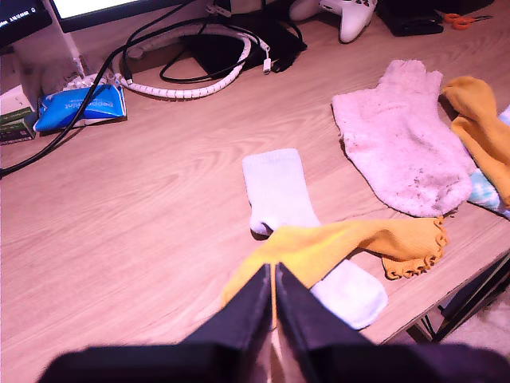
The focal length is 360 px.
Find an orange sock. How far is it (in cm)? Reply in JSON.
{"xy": [335, 243], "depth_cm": 32.4}
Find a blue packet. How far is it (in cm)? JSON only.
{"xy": [76, 108], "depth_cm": 49.2}
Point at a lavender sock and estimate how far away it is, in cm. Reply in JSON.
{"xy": [279, 195], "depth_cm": 40.9}
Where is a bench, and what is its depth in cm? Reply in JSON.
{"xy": [136, 240], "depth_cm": 37.7}
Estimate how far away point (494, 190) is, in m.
0.376
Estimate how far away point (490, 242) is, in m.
0.357
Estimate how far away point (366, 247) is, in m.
0.350
